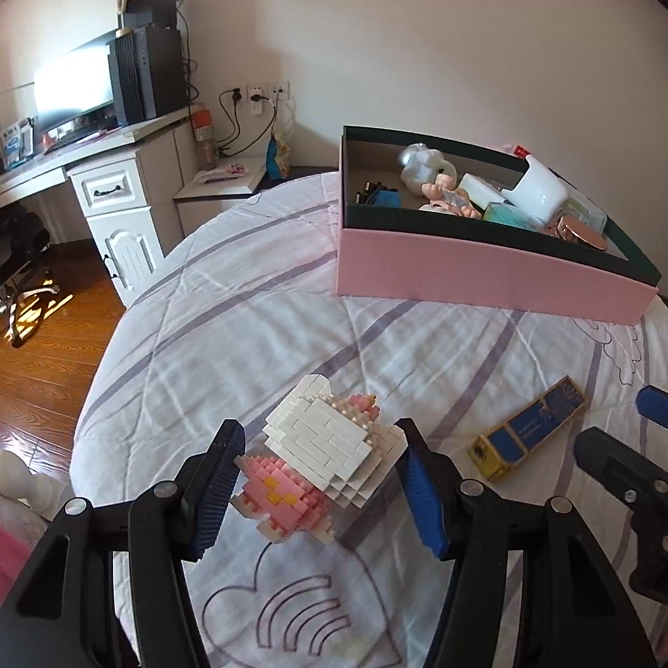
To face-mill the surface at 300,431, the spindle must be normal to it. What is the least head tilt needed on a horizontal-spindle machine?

74°

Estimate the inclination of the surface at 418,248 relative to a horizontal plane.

88°

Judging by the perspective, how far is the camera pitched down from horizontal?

47°

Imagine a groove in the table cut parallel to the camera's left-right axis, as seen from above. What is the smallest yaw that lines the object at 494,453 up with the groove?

24°

